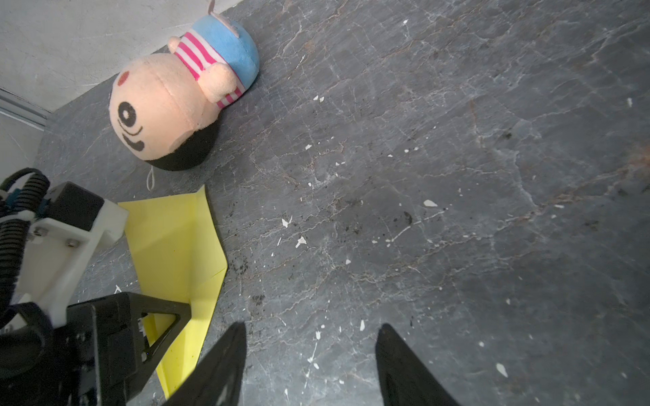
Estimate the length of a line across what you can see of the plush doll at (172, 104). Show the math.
Physical size ≈ 16.4 cm
Opposite edges: (129, 148), (246, 31)
Size in the image = √((246 − 129)² + (148 − 31)²) = 165 px
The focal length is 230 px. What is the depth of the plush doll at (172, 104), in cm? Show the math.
Depth = focal length × physical size / size in the image = 230 × 16.4 / 165 = 22.9 cm
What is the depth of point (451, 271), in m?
0.16
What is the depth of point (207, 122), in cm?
24.9
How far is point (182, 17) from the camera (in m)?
0.39
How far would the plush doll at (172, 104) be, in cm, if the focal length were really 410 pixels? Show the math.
Depth = focal length × physical size / size in the image = 410 × 16.4 / 165 = 40.8 cm
